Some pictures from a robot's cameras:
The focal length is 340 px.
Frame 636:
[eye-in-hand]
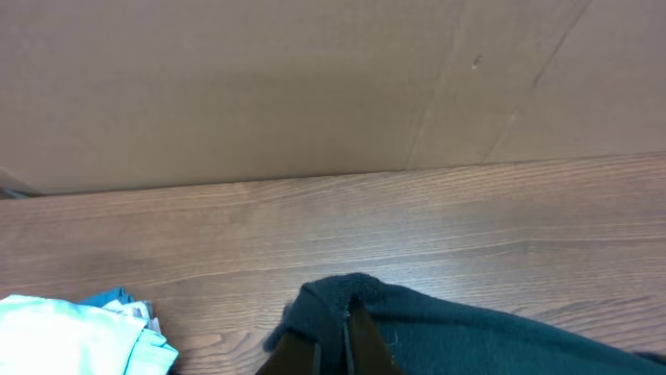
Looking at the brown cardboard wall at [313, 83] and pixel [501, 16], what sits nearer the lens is pixel [501, 16].
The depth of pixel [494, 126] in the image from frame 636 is 0.53 metres.
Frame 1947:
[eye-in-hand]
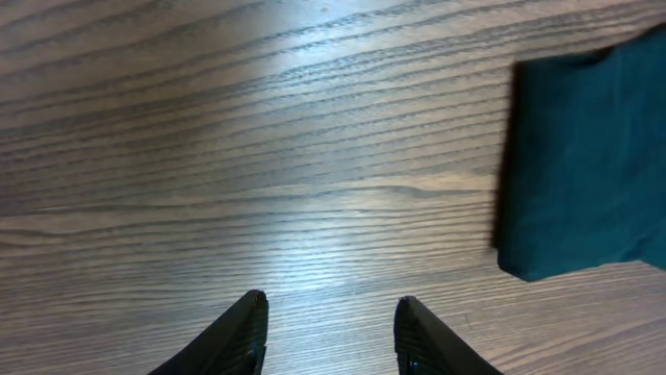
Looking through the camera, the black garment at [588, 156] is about 0.20 metres away.
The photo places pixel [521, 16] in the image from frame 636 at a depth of 0.36 metres.
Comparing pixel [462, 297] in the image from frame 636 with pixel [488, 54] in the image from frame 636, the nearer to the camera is pixel [488, 54] in the image from frame 636.
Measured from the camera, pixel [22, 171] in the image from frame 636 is 0.54 metres away.
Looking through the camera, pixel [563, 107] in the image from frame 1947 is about 0.19 metres away.
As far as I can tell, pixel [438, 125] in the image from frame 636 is 0.52 metres from the camera.
